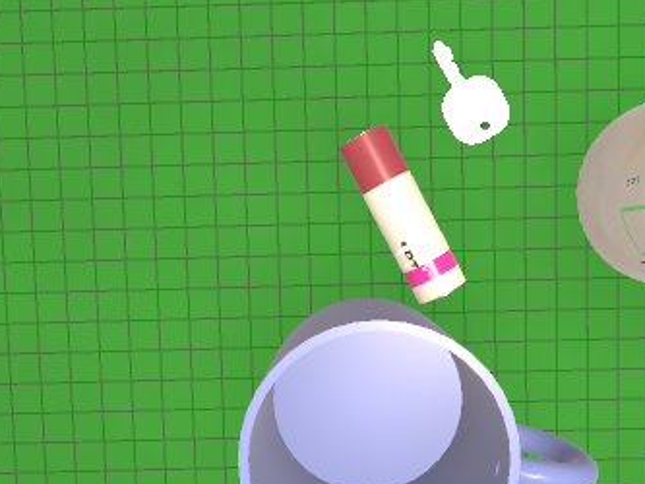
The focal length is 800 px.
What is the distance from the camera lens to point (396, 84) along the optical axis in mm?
333

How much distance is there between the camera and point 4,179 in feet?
1.10

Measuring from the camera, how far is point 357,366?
32.9cm

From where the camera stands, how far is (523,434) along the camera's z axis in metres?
0.30

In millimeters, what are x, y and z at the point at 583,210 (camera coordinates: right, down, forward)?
(104, -12, 320)

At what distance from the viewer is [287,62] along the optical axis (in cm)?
33.4

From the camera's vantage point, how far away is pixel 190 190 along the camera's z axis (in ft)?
1.10

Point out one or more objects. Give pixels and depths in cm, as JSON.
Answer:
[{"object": "mug", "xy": [388, 452], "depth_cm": 32.9}, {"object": "battery", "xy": [401, 213], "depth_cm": 31.2}, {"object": "key", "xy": [469, 101], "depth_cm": 33.0}]

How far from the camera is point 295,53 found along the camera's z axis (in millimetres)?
334

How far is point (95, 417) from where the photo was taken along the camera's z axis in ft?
1.10
